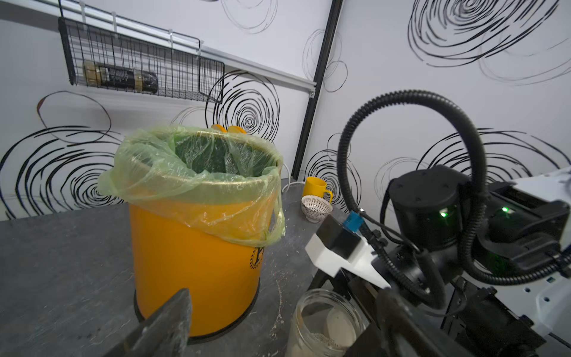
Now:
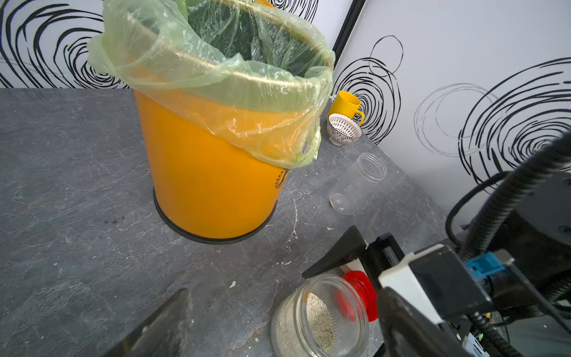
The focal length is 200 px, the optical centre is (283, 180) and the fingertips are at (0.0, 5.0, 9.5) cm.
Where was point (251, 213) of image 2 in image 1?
[230, 300]
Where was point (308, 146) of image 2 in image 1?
[274, 225]
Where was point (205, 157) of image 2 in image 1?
[183, 247]
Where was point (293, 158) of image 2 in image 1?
[261, 236]
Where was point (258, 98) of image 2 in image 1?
[221, 195]
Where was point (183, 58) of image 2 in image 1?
[167, 178]
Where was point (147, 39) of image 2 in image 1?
[144, 170]
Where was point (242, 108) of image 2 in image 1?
[209, 203]
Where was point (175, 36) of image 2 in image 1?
[162, 166]
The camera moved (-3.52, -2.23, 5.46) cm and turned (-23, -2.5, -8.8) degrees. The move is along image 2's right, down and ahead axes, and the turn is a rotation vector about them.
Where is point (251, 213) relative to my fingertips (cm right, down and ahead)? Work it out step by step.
In image 1: (230, 300)
Lens distortion: small
Corrected for the turn = (230, 300) rotated by (23, 2.5, 8.8) degrees = (236, 200)
Shift in x = 236 − 251 = -15 px
Pixels from centre = 236 − 283 = -47 px
Depth = (focal length × move right − pixels from centre × move ahead) / shift = (200 × (-3.52) − (-47) × 5.46) / (-15) = (-704 − (-256.62)) / (-15) = -447.38 / (-15) = 29.8 cm
Right of the camera ≈ -4.8 cm
Down from the camera ≈ 4.6 cm
Offset = (right, down, depth) − fingertips = (-4.8, 4.6, 29.8) − (0.0, 5.0, 9.5) = (-4.8, -0.4, 20.3) cm
Between the fingers? no
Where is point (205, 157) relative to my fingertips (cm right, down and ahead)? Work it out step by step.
In image 1: (183, 247)
Lens distortion: small
Corrected for the turn = (183, 247) rotated by (23, 2.5, 8.8) degrees = (194, 150)
Shift in x = 194 − 205 = -11 px
Pixels from centre = 194 − 283 = -89 px
Depth = (focal length × move right − pixels from centre × move ahead) / shift = (200 × (-3.52) − (-89) × 5.46) / (-11) = (-704 − (-485.94)) / (-11) = -218.06 / (-11) = 19.8 cm
Right of the camera ≈ -7.7 cm
Down from the camera ≈ -2.1 cm
Offset = (right, down, depth) − fingertips = (-7.7, -2.1, 19.8) − (0.0, 5.0, 9.5) = (-7.7, -7.1, 10.3) cm
Between the fingers? no
